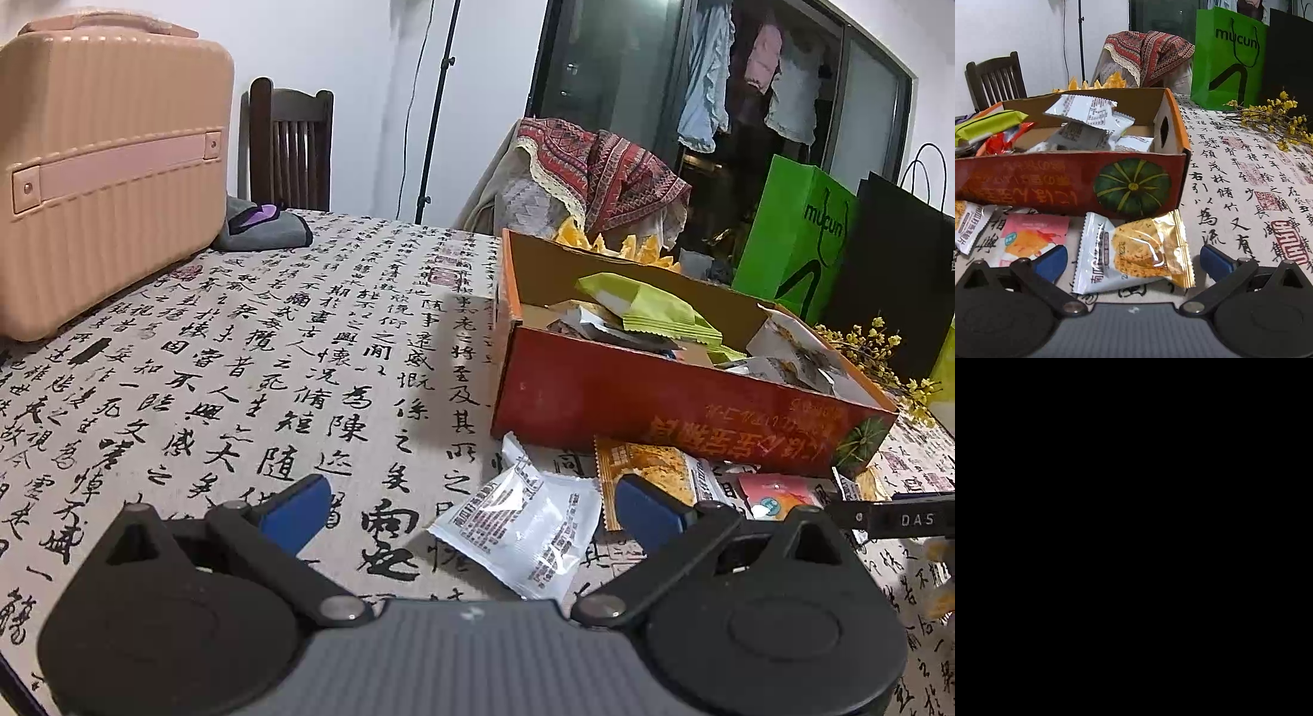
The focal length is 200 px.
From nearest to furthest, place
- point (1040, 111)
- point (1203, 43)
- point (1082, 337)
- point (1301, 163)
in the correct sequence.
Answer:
point (1082, 337) < point (1301, 163) < point (1040, 111) < point (1203, 43)

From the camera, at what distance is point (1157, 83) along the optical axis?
1046mm

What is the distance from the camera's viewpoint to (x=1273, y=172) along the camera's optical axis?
246 millimetres

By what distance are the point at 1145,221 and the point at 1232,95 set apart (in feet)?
1.464

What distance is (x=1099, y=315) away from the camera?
0.049m

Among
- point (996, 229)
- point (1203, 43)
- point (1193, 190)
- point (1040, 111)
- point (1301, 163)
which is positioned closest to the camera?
point (996, 229)

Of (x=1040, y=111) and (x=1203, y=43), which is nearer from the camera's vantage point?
(x=1040, y=111)

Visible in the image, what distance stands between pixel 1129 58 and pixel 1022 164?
39.44 inches

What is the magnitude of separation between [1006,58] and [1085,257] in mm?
1193

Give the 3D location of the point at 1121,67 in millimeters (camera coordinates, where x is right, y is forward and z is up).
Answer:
(-65, 946, 574)

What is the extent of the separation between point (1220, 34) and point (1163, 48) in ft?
2.097

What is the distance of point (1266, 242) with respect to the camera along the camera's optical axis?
0.154 m

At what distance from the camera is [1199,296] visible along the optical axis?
5.8 centimetres

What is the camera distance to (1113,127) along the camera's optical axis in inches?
6.92

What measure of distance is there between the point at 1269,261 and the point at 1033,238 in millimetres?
206

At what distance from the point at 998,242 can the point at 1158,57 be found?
1.042 m

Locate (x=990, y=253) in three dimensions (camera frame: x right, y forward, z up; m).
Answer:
(-0.131, 0.144, -0.064)

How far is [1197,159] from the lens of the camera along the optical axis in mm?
266

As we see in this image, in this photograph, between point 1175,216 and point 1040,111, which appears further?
point 1040,111

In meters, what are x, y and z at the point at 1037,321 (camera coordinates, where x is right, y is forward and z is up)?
(-0.027, 0.042, -0.039)

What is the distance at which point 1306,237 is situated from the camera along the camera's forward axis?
5.99 inches

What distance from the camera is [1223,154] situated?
0.279m

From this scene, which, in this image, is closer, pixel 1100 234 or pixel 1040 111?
pixel 1100 234
